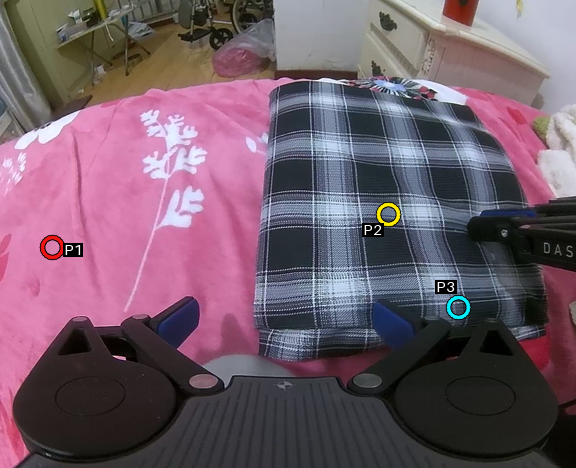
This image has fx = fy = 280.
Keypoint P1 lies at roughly 20.3 centimetres from the camera.
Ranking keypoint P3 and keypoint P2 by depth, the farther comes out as keypoint P2.
